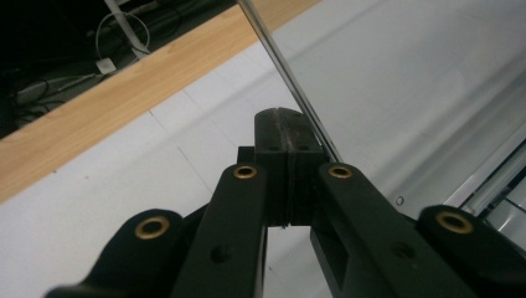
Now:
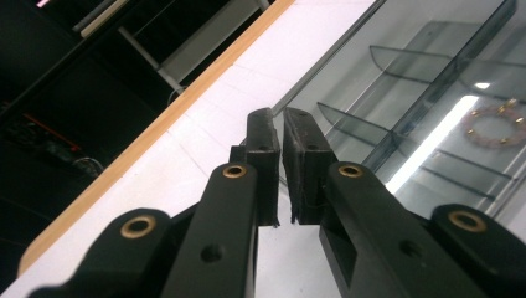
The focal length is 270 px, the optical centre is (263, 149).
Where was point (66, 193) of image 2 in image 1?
out of view
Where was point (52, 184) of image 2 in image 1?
out of view
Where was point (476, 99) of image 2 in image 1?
out of view
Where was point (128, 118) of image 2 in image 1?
[35, 29]
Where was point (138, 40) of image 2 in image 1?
out of view
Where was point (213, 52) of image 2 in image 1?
out of view
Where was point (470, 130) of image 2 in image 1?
out of view
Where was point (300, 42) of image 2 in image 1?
[386, 45]
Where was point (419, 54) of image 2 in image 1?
out of view
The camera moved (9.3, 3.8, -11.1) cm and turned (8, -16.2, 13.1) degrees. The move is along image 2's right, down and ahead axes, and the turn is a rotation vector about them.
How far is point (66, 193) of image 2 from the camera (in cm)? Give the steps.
Same point in image 1: out of view, so can't triangulate
Depth ≈ 121.9 cm
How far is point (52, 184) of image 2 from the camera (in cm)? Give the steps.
Same point in image 1: out of view, so can't triangulate
Depth ≈ 118.7 cm
